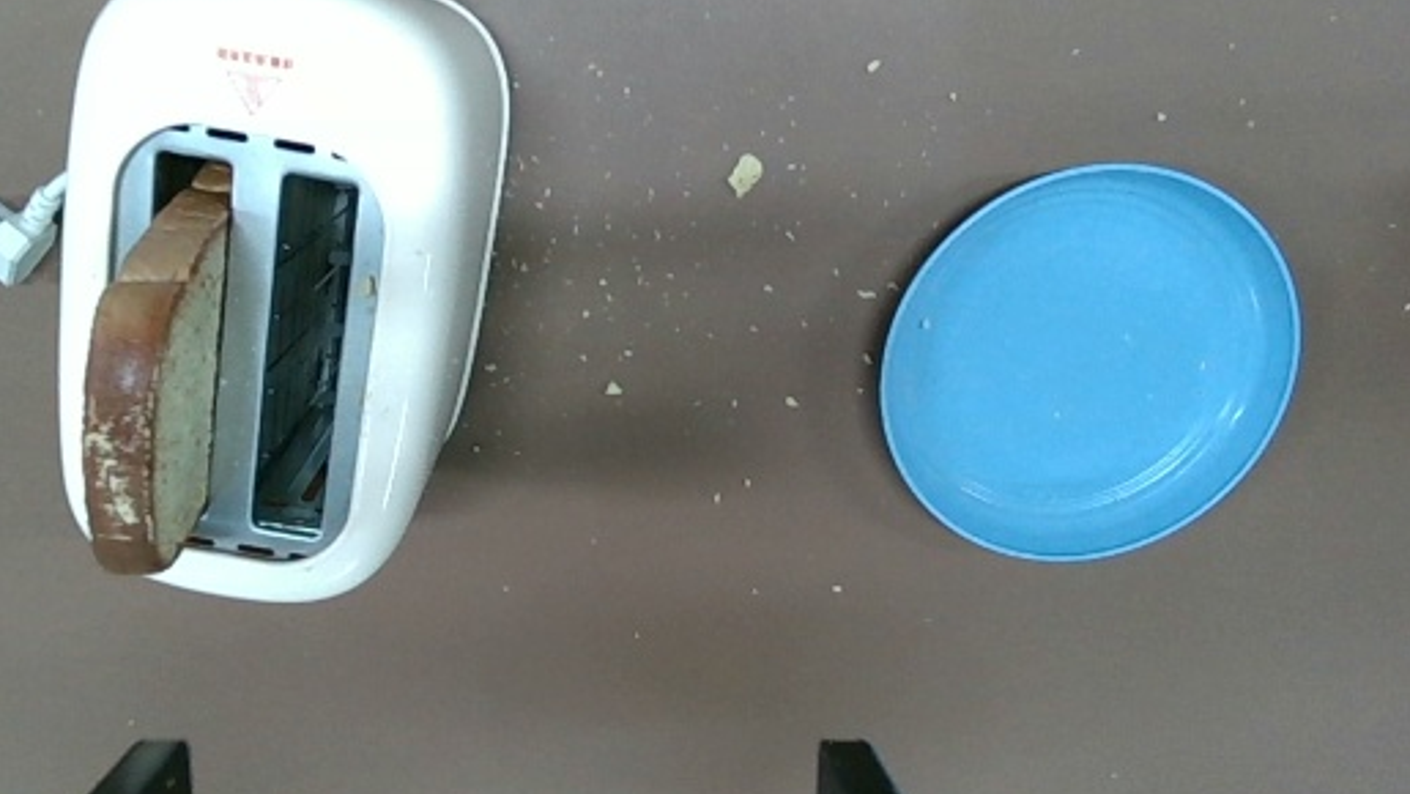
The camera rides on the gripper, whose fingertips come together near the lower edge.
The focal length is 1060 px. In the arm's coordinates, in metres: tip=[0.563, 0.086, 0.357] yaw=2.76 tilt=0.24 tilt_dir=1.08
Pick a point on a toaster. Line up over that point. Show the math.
Toaster: pixel (313, 78)
Spot straight below the gripper: (573, 246)
Error right in the picture ≈ -0.074 m
Error up in the picture ≈ 0.091 m
Picture right, in the arm's axes = (cos(yaw), sin(yaw)) = (cos(2.76), sin(2.76)) = (-0.928, 0.372)
Picture up, in the arm's axes = (-sin(yaw), cos(yaw)) = (-0.372, -0.928)
Move = error right · picture right + error up · picture up = -0.074 · (-0.928, 0.372) + 0.091 · (-0.372, -0.928) = (0.035, -0.112) m
New position = tip + move = (0.563, 0.086) + (0.035, -0.112) = (0.598, -0.026) m
Distance to move = √(0.035² + (-0.112)²) = 0.117 m
Already lined up (within 0.02 m)? 0.117 ≥ 0.02, so no
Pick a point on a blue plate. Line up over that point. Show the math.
Blue plate: pixel (1093, 349)
Spot straight below the gripper: (573, 246)
Error right in the picture ≈ 0.254 m
Error up in the picture ≈ -0.053 m
Picture right, in the arm's axes = (cos(yaw), sin(yaw)) = (cos(2.76), sin(2.76)) = (-0.928, 0.372)
Picture up, in the arm's axes = (-sin(yaw), cos(yaw)) = (-0.372, -0.928)
Move = error right · picture right + error up · picture up = 0.254 · (-0.928, 0.372) + (-0.053) · (-0.372, -0.928) = (-0.216, 0.144) m
New position = tip + move = (0.563, 0.086) + (-0.216, 0.144) = (0.347, 0.230) m
Distance to move = √((-0.216)² + 0.144²) = 0.260 m
Already lined up (within 0.02 m)? 0.260 ≥ 0.02, so no
